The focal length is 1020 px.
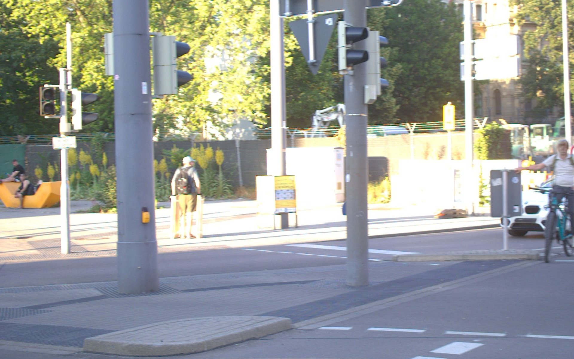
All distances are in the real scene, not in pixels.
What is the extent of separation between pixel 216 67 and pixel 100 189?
24.0 m

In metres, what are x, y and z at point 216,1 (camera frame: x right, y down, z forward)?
(-3.58, -9.03, 53.40)

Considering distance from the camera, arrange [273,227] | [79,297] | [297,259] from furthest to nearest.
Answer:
[273,227]
[297,259]
[79,297]

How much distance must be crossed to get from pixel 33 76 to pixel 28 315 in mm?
55958

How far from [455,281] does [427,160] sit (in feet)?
64.8

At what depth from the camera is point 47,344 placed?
8931 millimetres

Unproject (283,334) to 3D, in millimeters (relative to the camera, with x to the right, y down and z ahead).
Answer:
(-13, 1395, 9064)

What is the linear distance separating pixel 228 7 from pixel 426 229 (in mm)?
31442

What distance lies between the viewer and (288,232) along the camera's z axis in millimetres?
23686

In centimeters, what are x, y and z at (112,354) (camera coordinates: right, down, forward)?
(-138, 142, 819)

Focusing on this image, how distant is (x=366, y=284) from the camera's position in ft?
41.1

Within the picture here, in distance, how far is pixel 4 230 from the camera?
27.8 meters

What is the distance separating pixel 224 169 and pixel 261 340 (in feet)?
103

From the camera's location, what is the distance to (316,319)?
10.0 meters

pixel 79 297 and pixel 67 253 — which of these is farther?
pixel 67 253

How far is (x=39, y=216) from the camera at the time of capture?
32748 mm

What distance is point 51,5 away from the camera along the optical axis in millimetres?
54587

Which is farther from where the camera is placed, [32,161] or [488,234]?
[32,161]

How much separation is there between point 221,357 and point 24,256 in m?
12.7

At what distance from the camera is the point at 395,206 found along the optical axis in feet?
105

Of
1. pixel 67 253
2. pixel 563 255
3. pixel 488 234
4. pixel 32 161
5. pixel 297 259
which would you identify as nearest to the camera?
pixel 563 255

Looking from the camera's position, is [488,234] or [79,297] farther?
[488,234]

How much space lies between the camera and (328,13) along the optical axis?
43.4ft
